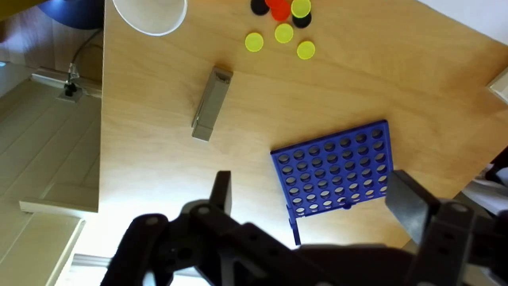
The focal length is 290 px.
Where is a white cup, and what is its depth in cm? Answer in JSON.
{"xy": [154, 16], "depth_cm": 38.6}
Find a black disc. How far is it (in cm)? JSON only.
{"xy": [302, 22], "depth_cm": 48.5}
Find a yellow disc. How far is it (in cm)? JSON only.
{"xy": [254, 38], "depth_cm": 50.0}
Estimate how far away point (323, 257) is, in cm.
9.1
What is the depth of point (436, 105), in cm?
61.6
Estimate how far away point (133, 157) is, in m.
0.631
